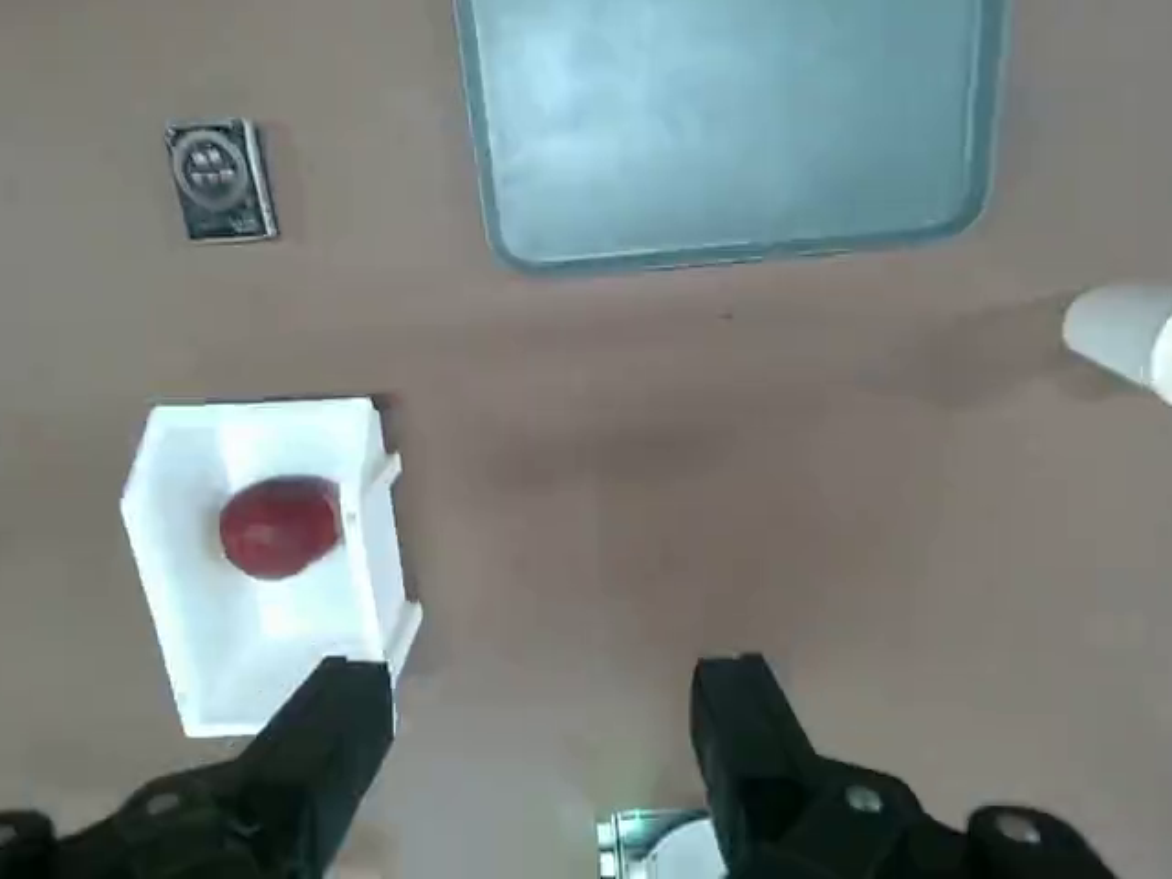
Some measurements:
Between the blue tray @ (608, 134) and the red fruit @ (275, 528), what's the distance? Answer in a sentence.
The vector from the blue tray @ (608, 134) to the red fruit @ (275, 528) has a length of 36.2 cm.
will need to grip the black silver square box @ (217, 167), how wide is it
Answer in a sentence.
The true width of the black silver square box @ (217, 167) is 5.9 cm.
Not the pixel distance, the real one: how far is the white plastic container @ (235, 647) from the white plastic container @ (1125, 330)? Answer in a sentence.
The vector from the white plastic container @ (235, 647) to the white plastic container @ (1125, 330) has a length of 68.9 cm.
